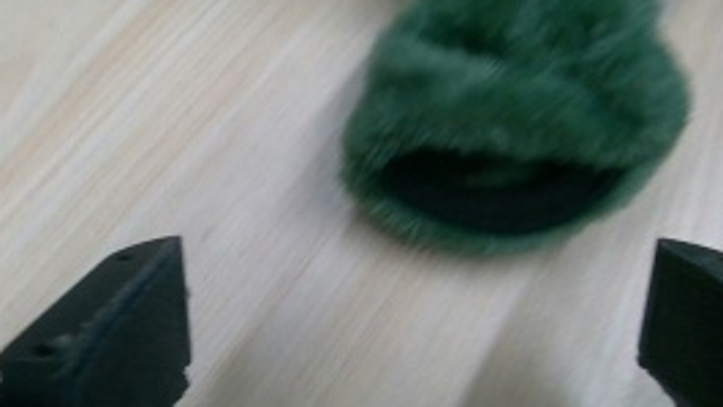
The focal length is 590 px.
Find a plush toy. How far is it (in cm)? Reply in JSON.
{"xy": [517, 118], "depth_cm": 11.1}
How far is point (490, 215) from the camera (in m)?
0.12
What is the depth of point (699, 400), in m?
0.08
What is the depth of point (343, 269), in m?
0.13
